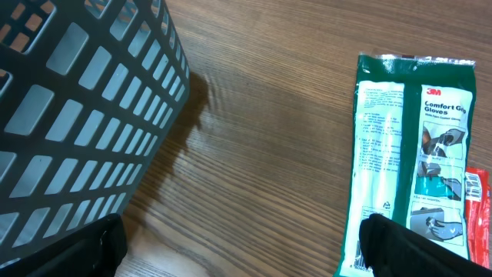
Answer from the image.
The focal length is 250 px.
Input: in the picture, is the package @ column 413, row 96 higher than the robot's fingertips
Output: Yes.
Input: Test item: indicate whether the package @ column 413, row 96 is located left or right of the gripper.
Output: Right for the package @ column 413, row 96.
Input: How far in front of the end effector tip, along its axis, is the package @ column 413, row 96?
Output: 223 millimetres ahead.
